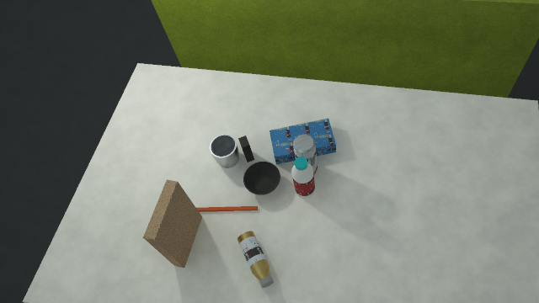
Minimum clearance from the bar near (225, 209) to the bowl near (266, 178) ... 3.0 cm
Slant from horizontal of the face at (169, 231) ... 90°
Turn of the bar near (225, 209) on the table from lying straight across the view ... 2°
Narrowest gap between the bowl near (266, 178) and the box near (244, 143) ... 3.1 cm
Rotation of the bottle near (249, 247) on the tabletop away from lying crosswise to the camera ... 65°
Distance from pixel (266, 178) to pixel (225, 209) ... 13.4 cm
